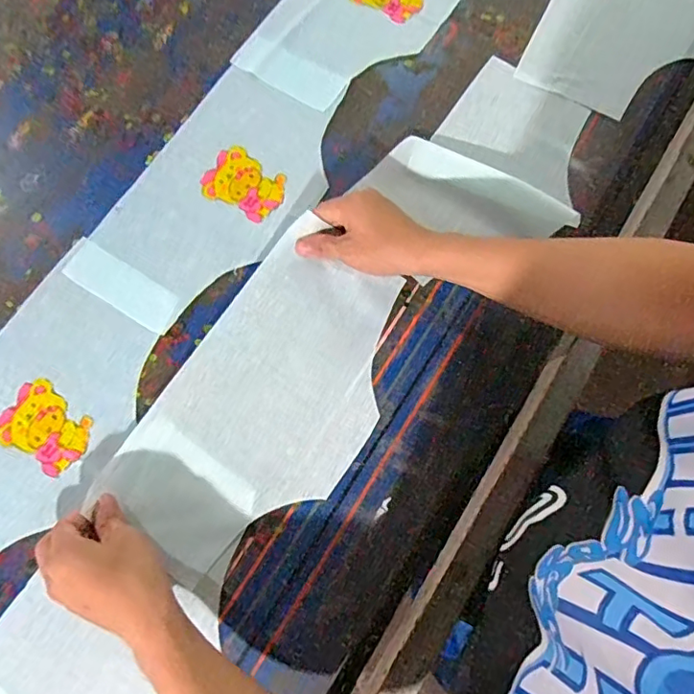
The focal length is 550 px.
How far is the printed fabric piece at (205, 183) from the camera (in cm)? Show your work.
Opposite edges: (343, 84), (138, 325)
Actual size: about 33.4 cm
Apparent size = sqrt((343 - 138)^2 + (325 - 84)^2) = 316 px
Distance from the camera = focal length * actual size / apparent size = 550 * 33.4 / 316 = 58.1 cm
